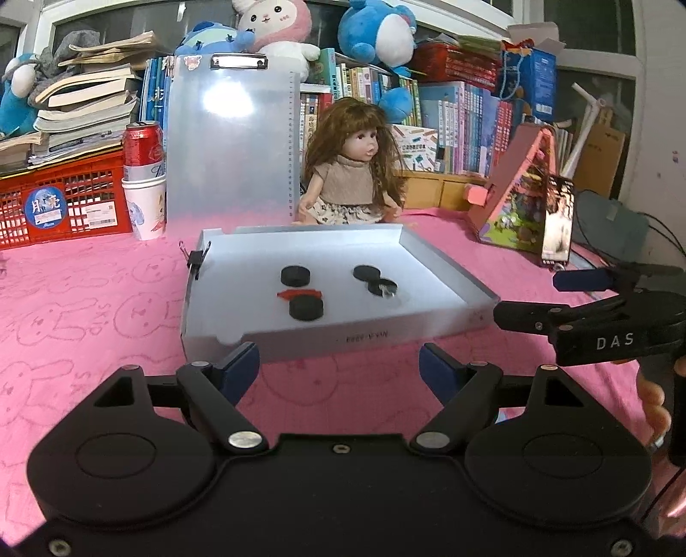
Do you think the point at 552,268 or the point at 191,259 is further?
the point at 552,268

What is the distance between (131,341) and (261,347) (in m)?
0.128

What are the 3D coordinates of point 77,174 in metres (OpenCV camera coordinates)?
(-0.443, -0.160, 0.382)

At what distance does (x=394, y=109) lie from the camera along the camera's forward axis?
22.62 inches

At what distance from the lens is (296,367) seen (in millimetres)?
243

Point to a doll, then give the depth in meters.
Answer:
(356, 172), 0.526 meters

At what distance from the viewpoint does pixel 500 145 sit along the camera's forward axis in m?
0.729

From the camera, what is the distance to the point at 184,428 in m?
0.058

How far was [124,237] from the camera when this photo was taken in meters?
0.440

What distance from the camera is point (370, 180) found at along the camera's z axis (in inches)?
21.19

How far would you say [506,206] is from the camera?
20.83 inches

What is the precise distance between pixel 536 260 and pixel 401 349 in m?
0.401

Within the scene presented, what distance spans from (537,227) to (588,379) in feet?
1.184

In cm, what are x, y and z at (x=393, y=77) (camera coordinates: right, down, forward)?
(11.4, -41.7, 59.9)

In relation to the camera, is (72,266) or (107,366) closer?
(107,366)

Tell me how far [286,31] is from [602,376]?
759 mm

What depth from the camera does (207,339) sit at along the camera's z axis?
21.4 cm

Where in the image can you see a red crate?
[60, 202]

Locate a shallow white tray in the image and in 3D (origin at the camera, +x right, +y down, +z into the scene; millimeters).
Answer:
(446, 264), at (133, -7, 390)

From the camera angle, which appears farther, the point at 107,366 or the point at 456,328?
the point at 456,328
